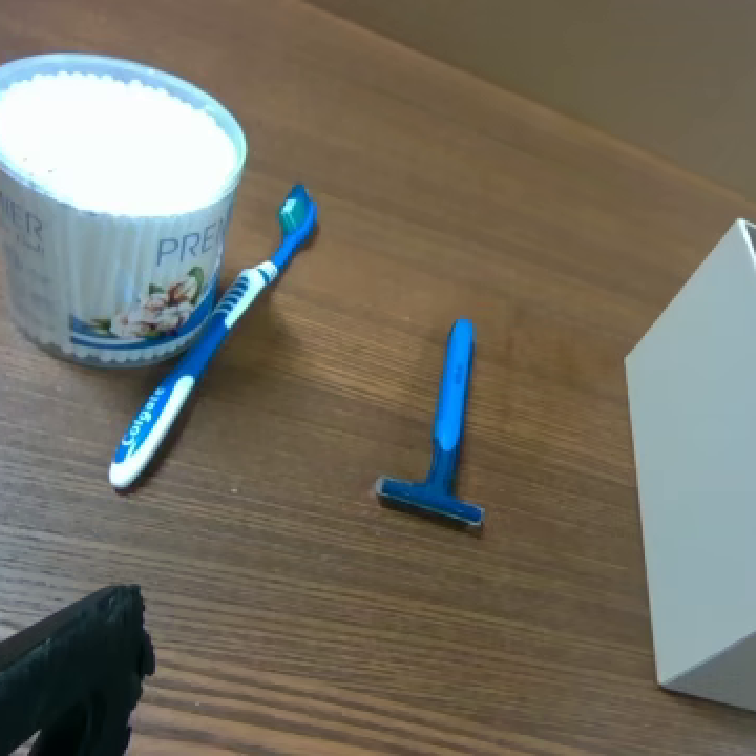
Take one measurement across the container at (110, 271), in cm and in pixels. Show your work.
Actual size: about 10.9 cm
Edges: (95, 55), (152, 361)
Size in pixels = sqrt((152 - 95)^2 + (361 - 55)^2) = 311 px
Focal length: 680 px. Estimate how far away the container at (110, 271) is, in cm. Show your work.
Depth = focal length * actual size / size in pixels = 680 * 10.9 / 311 = 23.8 cm
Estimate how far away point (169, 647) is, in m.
0.203
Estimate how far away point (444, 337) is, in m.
0.341
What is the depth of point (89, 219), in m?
0.204
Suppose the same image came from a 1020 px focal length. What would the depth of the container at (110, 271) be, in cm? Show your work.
Depth = focal length * actual size / size in pixels = 1020 * 10.9 / 311 = 35.7 cm
